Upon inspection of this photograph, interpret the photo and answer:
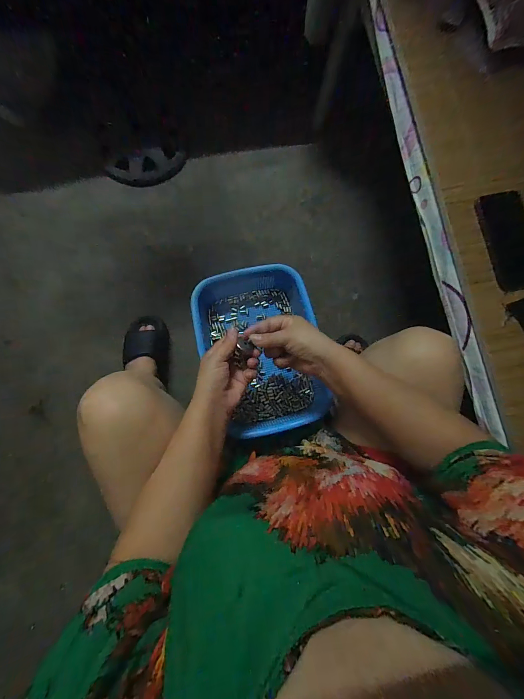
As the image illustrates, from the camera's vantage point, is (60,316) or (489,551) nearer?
(489,551)

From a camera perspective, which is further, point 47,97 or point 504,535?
point 47,97

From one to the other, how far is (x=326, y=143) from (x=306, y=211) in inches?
7.32

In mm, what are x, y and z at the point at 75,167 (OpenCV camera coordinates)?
(-560, -544, 905)

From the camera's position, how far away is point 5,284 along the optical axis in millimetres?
826

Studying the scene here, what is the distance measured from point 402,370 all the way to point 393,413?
6.0cm

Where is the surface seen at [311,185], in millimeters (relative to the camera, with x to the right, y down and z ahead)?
(151, -504, 931)

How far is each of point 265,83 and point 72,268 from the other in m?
0.772

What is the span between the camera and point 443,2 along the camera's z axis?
1.971ft

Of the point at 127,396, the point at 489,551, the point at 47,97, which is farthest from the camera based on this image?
the point at 47,97

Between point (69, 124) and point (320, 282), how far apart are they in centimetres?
84.7

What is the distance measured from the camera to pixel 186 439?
0.386m

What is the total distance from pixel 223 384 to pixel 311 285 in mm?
632

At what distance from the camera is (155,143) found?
0.904 meters

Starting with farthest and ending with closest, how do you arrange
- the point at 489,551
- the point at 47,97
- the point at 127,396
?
the point at 47,97 → the point at 127,396 → the point at 489,551

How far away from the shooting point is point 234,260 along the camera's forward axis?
39.99 inches

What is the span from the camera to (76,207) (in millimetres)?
903

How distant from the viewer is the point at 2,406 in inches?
32.11

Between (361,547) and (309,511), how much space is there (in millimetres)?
64

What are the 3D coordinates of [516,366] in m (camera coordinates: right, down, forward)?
(0.421, 0.028, 0.499)

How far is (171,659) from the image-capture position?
17.6 centimetres

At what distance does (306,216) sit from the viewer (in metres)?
0.950

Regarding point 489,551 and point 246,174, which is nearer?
point 489,551
